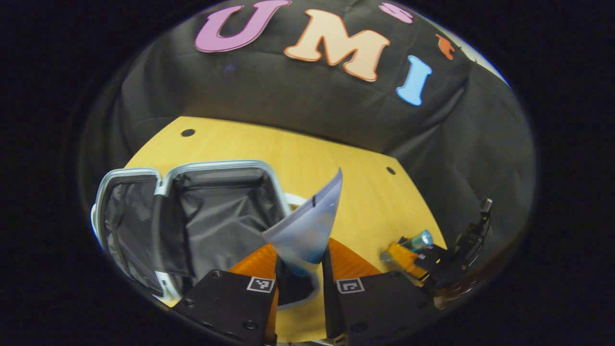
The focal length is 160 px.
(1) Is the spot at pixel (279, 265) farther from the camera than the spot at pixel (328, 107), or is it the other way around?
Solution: the spot at pixel (328, 107)
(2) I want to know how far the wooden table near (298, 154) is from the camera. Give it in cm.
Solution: approx. 49.6 cm
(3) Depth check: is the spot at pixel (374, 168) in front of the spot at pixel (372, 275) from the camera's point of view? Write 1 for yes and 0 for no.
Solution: 0
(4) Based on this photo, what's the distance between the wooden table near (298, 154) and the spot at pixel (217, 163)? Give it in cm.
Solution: approx. 28.0 cm
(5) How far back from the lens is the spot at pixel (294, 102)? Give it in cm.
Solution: approx. 47.9 cm
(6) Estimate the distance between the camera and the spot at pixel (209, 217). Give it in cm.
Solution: approx. 24.0 cm
